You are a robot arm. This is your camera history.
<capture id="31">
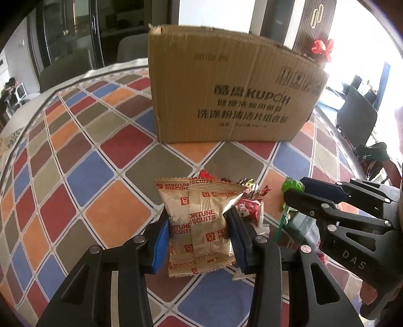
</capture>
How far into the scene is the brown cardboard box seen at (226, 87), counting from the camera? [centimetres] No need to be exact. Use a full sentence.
In camera coordinates, the brown cardboard box seen at (226, 87) has a depth of 15 centimeters.
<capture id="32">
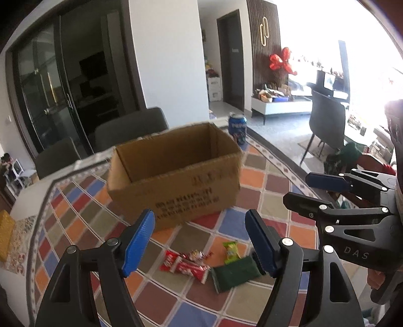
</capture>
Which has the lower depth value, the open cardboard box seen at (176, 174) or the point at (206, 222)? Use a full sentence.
Of the open cardboard box seen at (176, 174) and the point at (206, 222), the shallower in depth is the open cardboard box seen at (176, 174).
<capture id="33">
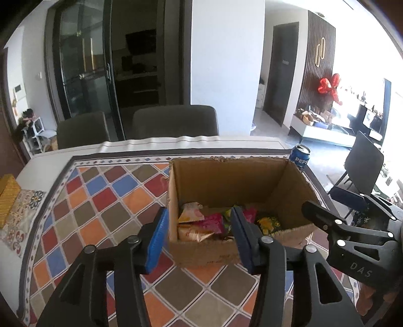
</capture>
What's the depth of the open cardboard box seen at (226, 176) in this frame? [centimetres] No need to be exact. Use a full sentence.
From the viewpoint of this photo, the open cardboard box seen at (226, 176) is 29 centimeters away.
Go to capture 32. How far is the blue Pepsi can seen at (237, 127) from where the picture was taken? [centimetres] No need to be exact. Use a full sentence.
The blue Pepsi can seen at (237, 127) has a depth from the camera of 48 centimeters.
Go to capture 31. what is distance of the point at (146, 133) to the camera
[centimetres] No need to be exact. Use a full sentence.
From the lens, the point at (146, 133) is about 23 centimeters away.
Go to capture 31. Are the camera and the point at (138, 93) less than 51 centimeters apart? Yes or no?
yes
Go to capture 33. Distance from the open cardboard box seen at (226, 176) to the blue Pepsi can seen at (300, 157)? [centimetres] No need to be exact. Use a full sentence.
distance from the blue Pepsi can seen at (300, 157) to the open cardboard box seen at (226, 176) is roughly 26 centimeters
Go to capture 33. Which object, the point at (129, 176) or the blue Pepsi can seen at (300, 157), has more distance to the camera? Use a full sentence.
Of the pair the point at (129, 176) and the blue Pepsi can seen at (300, 157), the one farther out is the point at (129, 176).
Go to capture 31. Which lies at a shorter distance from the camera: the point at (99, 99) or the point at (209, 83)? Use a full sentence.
Depth-wise, of the point at (99, 99) and the point at (209, 83), the nearer is the point at (209, 83).
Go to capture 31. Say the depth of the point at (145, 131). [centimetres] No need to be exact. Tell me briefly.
The camera depth at the point at (145, 131) is 23 centimeters.
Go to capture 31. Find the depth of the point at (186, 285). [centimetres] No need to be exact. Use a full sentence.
The picture puts the point at (186, 285) at a depth of 12 centimeters.
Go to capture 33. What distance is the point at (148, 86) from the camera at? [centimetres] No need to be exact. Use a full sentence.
In camera coordinates, the point at (148, 86) has a depth of 273 centimeters.
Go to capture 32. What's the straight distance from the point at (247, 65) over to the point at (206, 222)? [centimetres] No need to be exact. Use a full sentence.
A string stretched from the point at (247, 65) to the point at (206, 222) would measure 267 centimeters.
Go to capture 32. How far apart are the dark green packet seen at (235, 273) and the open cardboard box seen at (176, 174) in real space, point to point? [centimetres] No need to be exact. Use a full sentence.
The vector from the dark green packet seen at (235, 273) to the open cardboard box seen at (176, 174) has a length of 20 centimeters.
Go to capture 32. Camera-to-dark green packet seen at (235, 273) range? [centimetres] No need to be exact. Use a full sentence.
The camera sees the dark green packet seen at (235, 273) at a depth of 22 centimeters.
